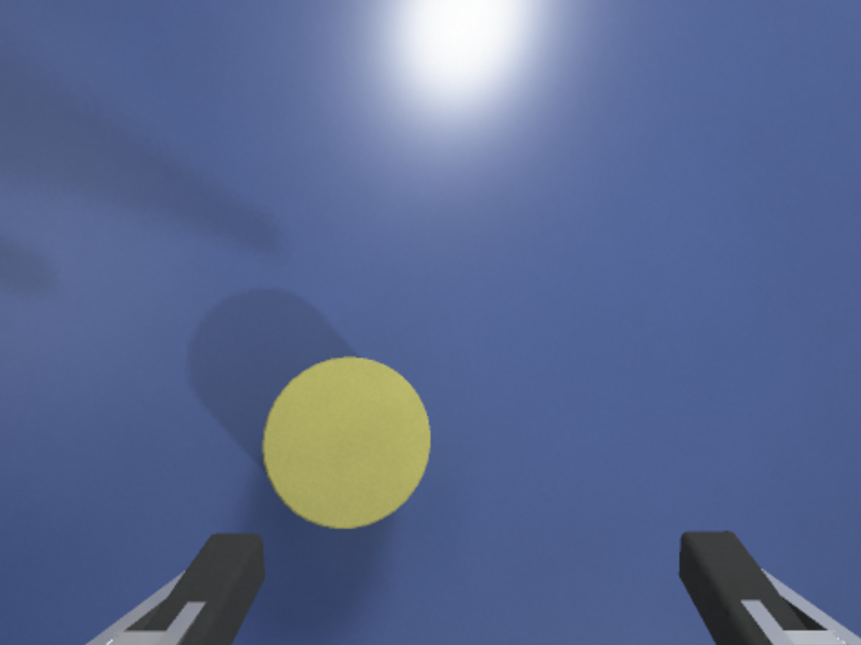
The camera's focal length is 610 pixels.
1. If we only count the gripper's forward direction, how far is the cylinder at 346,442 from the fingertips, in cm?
The cylinder at 346,442: 5.6 cm.
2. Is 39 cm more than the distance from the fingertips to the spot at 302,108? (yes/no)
Yes
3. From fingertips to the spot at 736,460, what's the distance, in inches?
I estimate 6.0 in.
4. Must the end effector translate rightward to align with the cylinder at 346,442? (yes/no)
No
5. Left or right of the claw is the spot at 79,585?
Left, I think.
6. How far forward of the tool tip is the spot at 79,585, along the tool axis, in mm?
The spot at 79,585: 53 mm.
